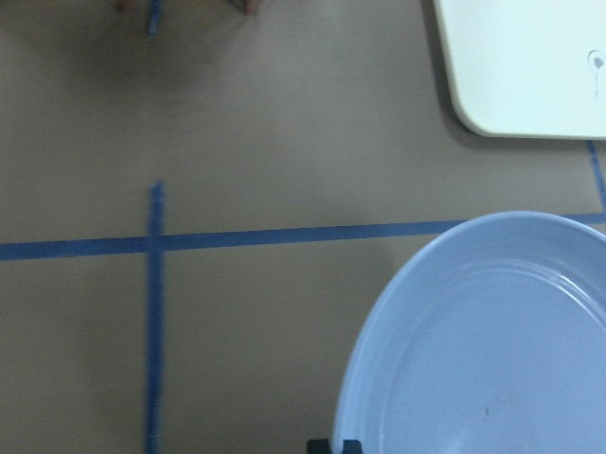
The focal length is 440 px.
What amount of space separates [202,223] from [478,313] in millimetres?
171

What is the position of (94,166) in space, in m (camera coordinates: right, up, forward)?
(-0.129, 0.039, 0.271)

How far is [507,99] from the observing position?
0.375 m

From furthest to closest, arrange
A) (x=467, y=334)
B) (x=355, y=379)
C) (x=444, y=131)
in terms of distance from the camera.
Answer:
(x=444, y=131), (x=467, y=334), (x=355, y=379)

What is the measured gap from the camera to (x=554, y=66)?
40.4 cm

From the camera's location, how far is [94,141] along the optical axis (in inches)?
10.79

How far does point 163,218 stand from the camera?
27.6 centimetres

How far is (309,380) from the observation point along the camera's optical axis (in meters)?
0.282

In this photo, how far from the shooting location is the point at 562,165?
0.391 meters

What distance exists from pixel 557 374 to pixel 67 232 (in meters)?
0.277

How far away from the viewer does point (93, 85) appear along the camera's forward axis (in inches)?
11.09

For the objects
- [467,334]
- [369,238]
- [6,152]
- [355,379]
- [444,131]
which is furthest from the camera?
[444,131]

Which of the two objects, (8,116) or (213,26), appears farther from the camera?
(213,26)

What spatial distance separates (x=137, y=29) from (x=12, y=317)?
19.9cm

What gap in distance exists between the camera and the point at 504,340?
21.5 centimetres

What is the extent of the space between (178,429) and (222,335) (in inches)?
2.28

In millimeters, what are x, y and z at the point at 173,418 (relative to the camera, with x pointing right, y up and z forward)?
(-75, -109, 254)

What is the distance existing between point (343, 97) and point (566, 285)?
20.0cm

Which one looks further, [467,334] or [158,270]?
[158,270]

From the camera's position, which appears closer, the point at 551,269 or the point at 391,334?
the point at 391,334

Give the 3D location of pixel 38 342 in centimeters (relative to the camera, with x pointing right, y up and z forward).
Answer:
(-14.6, -6.3, 24.2)

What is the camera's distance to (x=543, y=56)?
403 mm

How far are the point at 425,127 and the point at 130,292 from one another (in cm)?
25.1
